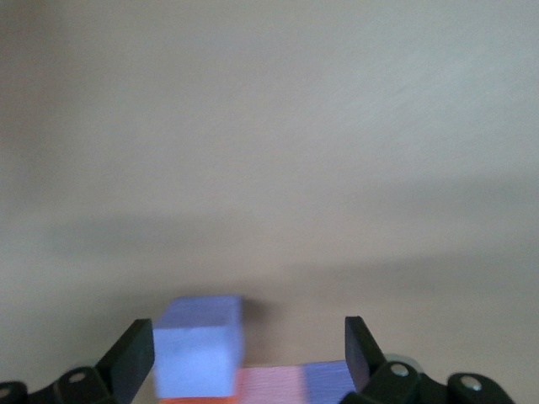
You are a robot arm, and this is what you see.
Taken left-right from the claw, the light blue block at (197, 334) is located 1.8 inches left.
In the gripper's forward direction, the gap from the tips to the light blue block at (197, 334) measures 3.2 inches.
